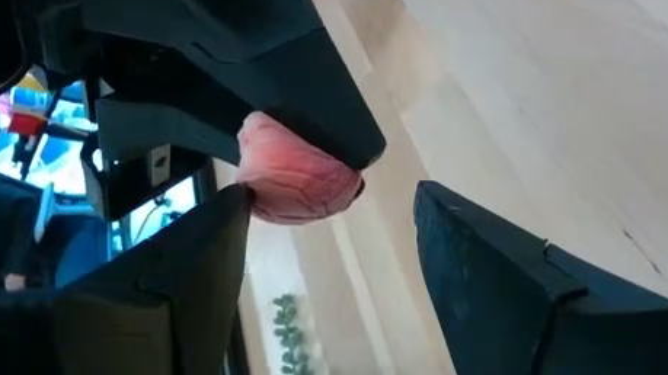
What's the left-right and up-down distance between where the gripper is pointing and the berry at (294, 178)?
Left: 1 cm and up: 1 cm.
